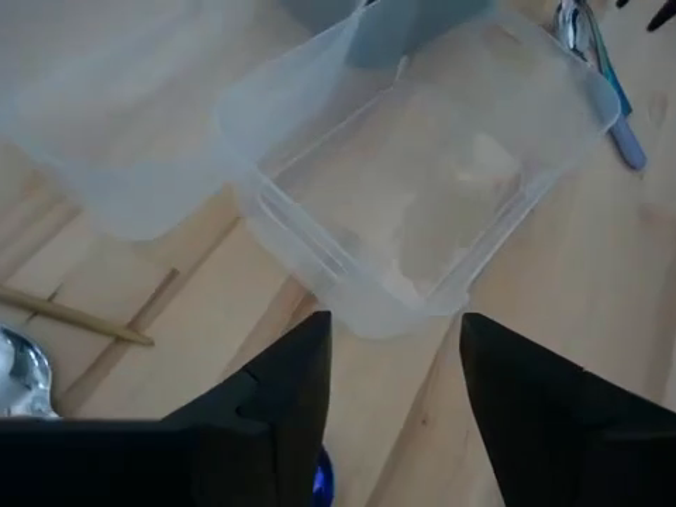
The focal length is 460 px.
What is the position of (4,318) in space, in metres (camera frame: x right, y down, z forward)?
(-0.154, 0.030, 0.217)

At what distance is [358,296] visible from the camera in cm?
25.6

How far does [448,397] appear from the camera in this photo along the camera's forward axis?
0.792 ft

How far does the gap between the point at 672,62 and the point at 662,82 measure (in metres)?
0.04

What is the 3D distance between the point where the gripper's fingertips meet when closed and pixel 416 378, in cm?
14.4

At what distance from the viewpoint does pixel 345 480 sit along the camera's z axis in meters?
0.21

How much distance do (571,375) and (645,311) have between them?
27.7cm

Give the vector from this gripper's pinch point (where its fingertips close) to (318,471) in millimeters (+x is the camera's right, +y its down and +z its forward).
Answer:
(-24, 76, 91)

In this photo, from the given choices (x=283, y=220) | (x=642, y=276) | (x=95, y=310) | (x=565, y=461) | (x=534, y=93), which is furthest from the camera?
(x=534, y=93)

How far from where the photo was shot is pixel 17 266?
0.23 meters

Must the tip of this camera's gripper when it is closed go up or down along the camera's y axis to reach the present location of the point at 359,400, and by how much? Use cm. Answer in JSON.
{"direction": "down", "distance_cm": 5.5}

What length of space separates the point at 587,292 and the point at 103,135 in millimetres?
312

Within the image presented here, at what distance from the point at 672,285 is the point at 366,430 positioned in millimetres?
242

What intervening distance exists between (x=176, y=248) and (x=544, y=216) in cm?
23.7

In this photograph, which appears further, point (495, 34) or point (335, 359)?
point (495, 34)

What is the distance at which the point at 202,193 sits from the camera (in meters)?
0.26

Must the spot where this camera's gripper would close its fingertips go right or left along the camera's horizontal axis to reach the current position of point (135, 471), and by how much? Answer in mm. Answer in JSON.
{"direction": "left", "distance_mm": 31}

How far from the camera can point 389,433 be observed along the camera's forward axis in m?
0.23

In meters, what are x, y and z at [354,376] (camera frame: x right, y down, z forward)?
(0.009, 0.064, 0.237)

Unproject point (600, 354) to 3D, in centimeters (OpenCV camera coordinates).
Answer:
(16.2, 6.2, 27.0)

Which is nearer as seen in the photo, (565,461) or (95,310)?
(565,461)

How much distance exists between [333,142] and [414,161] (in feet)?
0.18

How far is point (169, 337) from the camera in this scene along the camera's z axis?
22.8 cm

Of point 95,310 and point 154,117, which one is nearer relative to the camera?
point 95,310

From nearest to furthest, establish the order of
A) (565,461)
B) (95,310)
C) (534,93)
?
1. (565,461)
2. (95,310)
3. (534,93)

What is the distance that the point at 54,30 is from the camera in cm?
29.2

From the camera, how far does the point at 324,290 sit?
254 millimetres
